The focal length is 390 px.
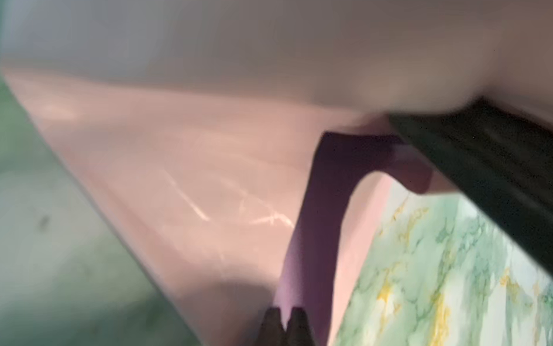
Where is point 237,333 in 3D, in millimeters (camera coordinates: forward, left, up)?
(98, 9, -33)

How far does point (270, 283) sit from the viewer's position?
10.4 centimetres

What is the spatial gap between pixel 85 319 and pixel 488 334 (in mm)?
211

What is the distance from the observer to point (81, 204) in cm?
7.2

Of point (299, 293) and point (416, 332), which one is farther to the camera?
point (416, 332)

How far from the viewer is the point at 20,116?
65 mm

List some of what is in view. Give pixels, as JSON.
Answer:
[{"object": "paper", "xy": [182, 172]}]

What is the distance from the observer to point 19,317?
0.219 ft

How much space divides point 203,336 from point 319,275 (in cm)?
3.4

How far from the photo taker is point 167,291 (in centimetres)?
8.5

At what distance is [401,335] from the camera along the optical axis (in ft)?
0.506

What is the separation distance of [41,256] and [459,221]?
0.185 m

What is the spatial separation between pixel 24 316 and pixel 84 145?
2.6 centimetres

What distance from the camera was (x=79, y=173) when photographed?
7.2 cm

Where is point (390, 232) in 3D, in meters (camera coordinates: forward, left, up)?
(0.151, -0.043, -0.019)

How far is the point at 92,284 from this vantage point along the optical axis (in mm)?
75

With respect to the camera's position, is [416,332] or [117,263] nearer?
[117,263]

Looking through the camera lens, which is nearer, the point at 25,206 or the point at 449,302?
the point at 25,206
